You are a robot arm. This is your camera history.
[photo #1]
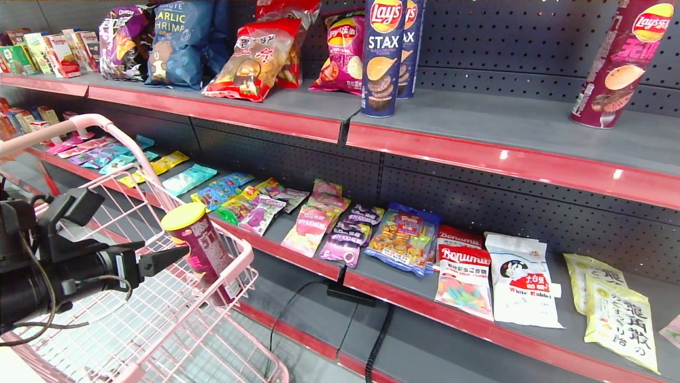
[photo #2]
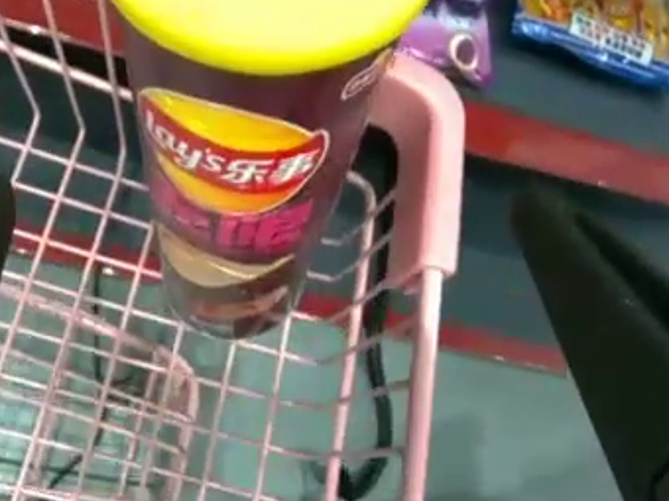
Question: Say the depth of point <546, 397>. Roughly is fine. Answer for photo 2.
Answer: 1.08 metres

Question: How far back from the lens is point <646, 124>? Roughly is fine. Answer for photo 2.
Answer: 0.59 metres

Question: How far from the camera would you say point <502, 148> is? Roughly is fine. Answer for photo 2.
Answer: 0.57 metres

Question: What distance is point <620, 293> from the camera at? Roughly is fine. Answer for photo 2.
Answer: 0.10 metres

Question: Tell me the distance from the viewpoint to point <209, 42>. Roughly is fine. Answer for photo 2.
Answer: 0.11 metres

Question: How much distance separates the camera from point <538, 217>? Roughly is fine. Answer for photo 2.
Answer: 0.13 metres

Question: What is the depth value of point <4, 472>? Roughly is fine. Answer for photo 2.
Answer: 0.76 metres

